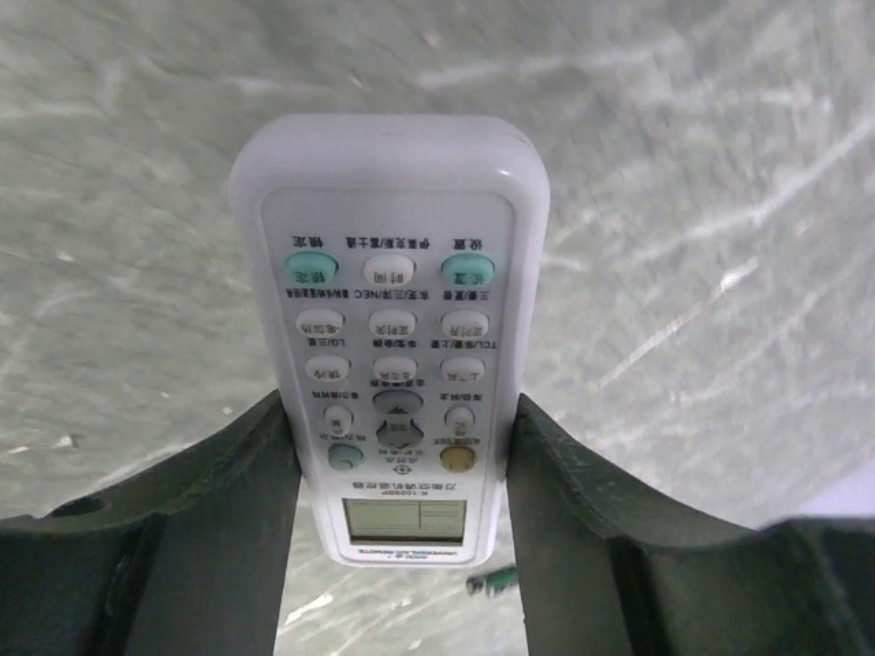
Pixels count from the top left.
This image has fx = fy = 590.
Q: Would you say the remote control is wider than 2 centimeters?
A: Yes.
Q: depth from camera for the remote control
Use cm.
A: 8.9
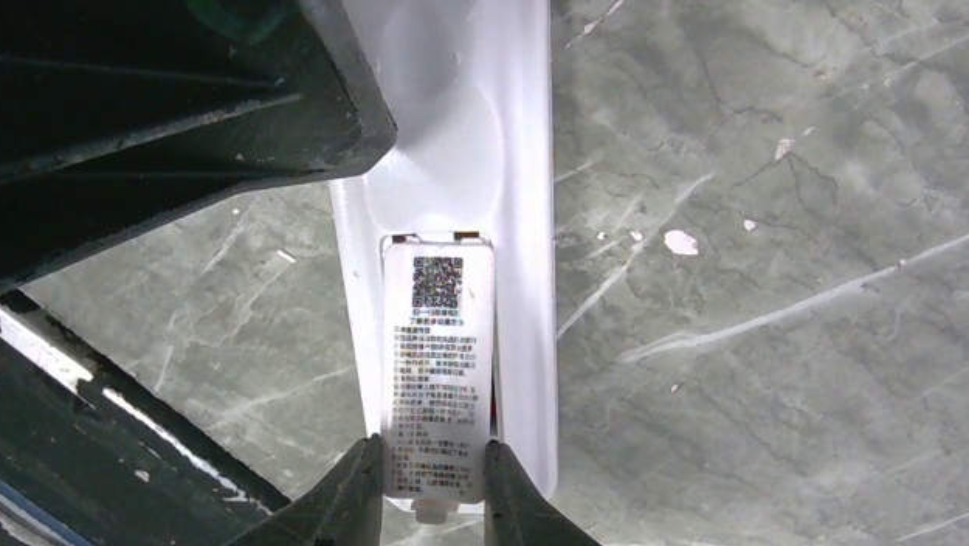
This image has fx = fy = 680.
Q: depth from camera for the labelled battery cover at 436,355
Use cm.
A: 14.1
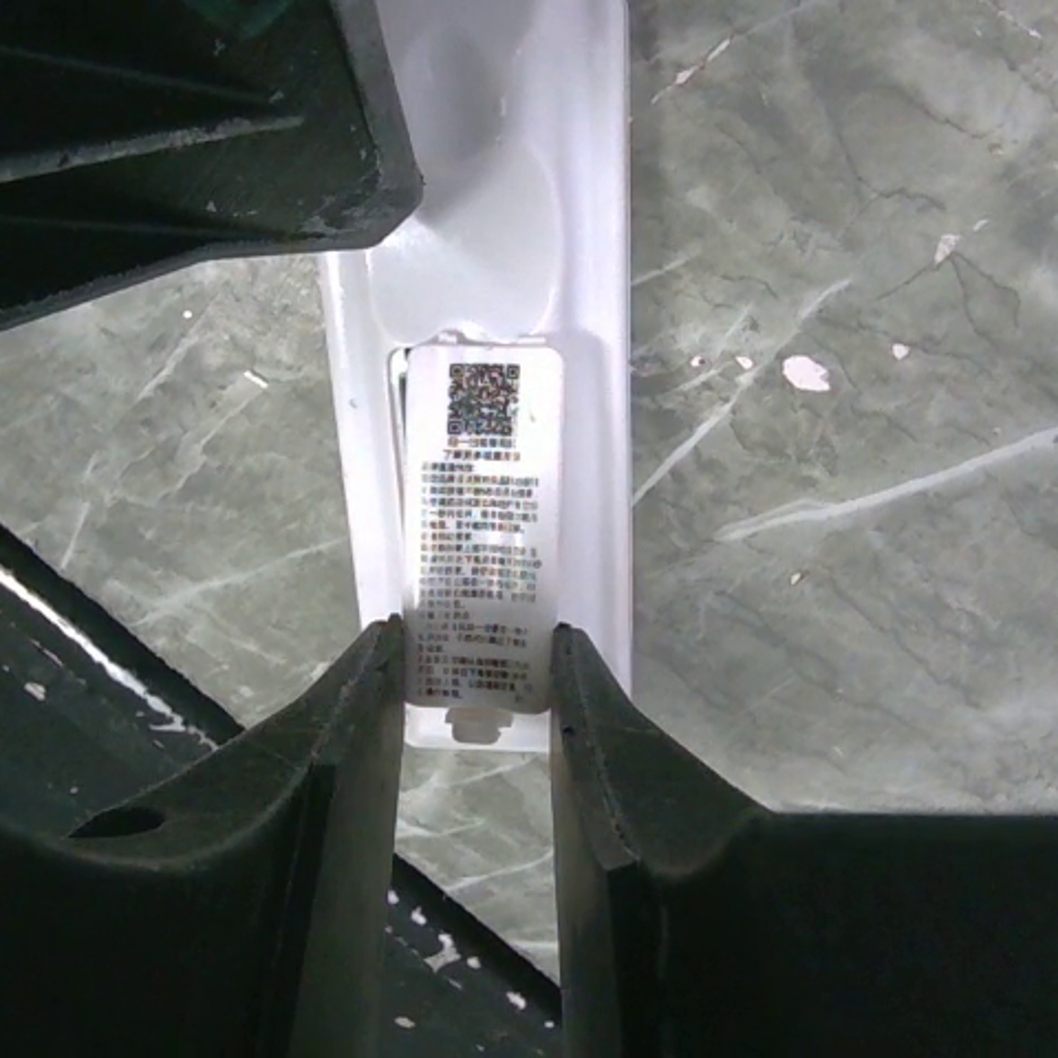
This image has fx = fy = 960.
Q: depth from camera for the labelled battery cover at 481,446
Use cm.
A: 14.2
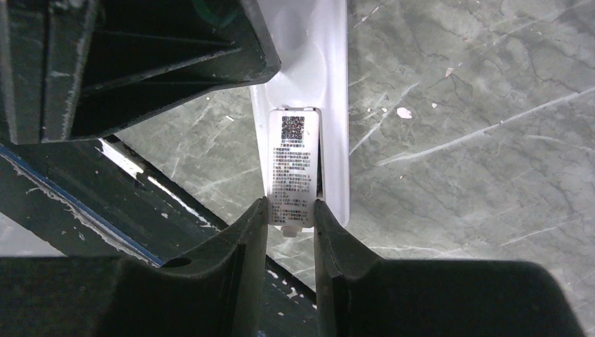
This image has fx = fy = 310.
Q: depth from camera for the labelled battery cover
Use cm.
A: 14.3
